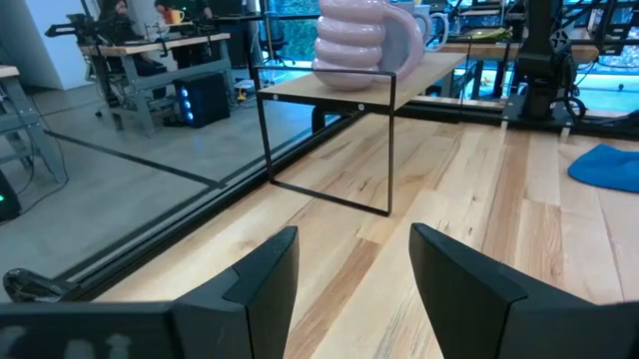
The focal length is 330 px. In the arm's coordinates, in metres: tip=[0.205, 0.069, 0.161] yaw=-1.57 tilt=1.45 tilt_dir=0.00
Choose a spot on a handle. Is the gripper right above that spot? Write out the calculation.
Handle: at (406, 20)
Where the gripper would land: below the picture
Error right in the picture ≈ 0.085 m
Error up in the picture ≈ 0.321 m
Picture right, in the arm's axes = (cos(yaw), sin(yaw)) = (cos(-1.57), sin(-1.57)) = (0.001, -1.000)
Picture up, in the arm's axes = (-sin(yaw), cos(yaw)) = (1.000, 0.001)
Move = error right × picture right + error up × picture up = 0.085 × (0.001, -1.000) + 0.321 × (1.000, 0.001) = (0.321, -0.085) m
Target = tip + move = (0.205, 0.069) + (0.321, -0.085) = (0.526, -0.016) m
Distance to move = √(0.321² + (-0.085)²) = 0.332 m
Lined up (within 0.02 m)? 0.332 ≥ 0.02, so no
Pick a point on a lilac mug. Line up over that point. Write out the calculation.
Lilac mug: at (351, 30)
Where the gripper would land: below the picture
Error right in the picture ≈ 0.024 m
Error up in the picture ≈ 0.334 m
Picture right, in the arm's axes = (cos(yaw), sin(yaw)) = (cos(-1.57), sin(-1.57)) = (0.001, -1.000)
Picture up, in the arm's axes = (-sin(yaw), cos(yaw)) = (1.000, 0.001)
Move = error right × picture right + error up × picture up = 0.024 × (0.001, -1.000) + 0.334 × (1.000, 0.001) = (0.334, -0.024) m
Target = tip + move = (0.205, 0.069) + (0.334, -0.024) = (0.539, 0.045) m
Distance to move = √(0.334² + (-0.024)²) = 0.335 m
Lined up to begin with (within 0.02 m)? 0.335 ≥ 0.02, so no
